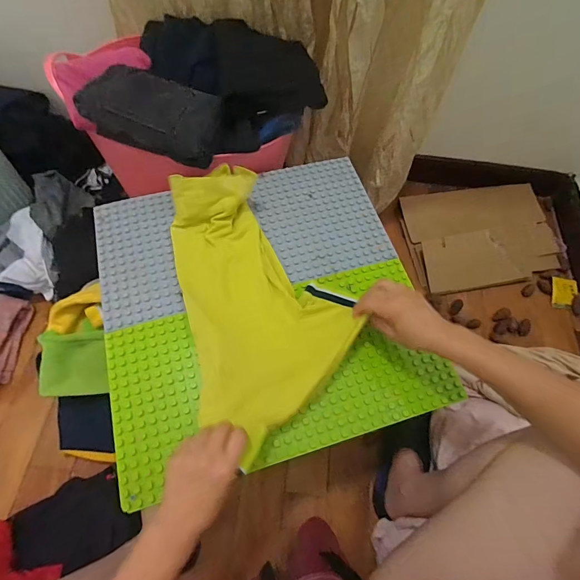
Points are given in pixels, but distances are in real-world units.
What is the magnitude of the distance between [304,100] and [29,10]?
1031 millimetres

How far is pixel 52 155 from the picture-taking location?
1.03 m

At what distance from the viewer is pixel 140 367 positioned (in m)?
0.54

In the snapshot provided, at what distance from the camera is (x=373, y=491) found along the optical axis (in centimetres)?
74.3

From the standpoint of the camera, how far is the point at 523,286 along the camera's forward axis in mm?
971

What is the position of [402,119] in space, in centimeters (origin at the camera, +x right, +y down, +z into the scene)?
(23.8, -36.0, 75.0)

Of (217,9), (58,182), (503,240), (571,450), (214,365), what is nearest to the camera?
(571,450)

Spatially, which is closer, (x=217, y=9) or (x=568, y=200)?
(x=217, y=9)

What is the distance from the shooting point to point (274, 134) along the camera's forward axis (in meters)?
0.66

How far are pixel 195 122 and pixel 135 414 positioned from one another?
0.48 meters

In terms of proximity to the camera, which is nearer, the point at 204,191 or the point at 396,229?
the point at 204,191

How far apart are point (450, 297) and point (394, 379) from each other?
1.745 feet

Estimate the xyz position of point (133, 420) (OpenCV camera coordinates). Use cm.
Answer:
(-22.2, 18.6, 50.3)

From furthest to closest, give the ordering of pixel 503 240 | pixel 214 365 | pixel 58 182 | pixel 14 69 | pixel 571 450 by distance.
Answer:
pixel 14 69 > pixel 503 240 > pixel 58 182 > pixel 214 365 > pixel 571 450

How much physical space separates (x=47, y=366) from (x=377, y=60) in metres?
0.93

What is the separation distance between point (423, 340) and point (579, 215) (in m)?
0.88

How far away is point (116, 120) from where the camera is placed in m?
0.59

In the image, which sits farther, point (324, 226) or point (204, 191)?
point (324, 226)

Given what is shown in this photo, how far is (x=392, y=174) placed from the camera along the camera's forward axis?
0.88 metres

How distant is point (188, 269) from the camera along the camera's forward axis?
1.914 feet

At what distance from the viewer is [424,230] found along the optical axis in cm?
109.9

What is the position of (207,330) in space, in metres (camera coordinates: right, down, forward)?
(-0.125, 0.061, 0.538)

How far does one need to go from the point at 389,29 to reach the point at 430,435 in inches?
33.12
